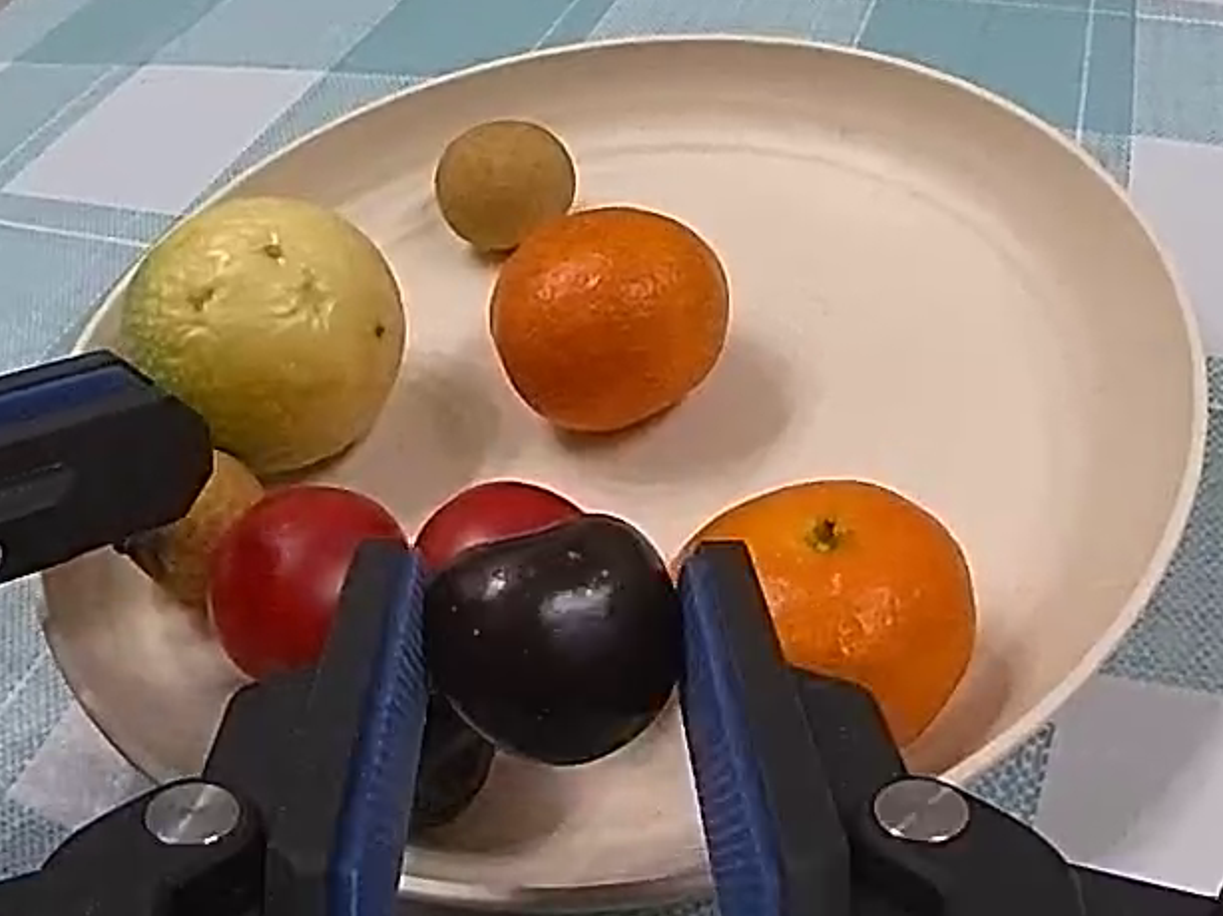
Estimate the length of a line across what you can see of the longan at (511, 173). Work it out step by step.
Actual size ≈ 2.8 cm
Edges: (446, 221), (559, 139)
Size in the image = √((559 − 446)² + (221 − 139)²) = 140 px
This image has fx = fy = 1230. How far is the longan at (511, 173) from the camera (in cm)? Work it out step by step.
Distance = focal length × actual size ÷ size in the image = 1230 × 2.8 ÷ 140 = 24.6 cm
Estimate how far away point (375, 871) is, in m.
0.080
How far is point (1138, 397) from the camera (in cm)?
17.4
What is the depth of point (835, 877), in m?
0.074
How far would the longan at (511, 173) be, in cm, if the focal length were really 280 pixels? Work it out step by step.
Distance = focal length × actual size ÷ size in the image = 280 × 2.8 ÷ 140 = 5.6 cm
